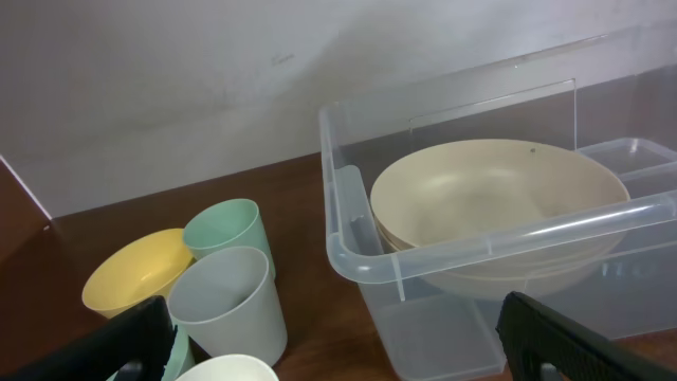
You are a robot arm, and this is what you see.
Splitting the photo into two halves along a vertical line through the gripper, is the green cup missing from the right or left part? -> Right
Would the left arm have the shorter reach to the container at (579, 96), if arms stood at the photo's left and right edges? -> No
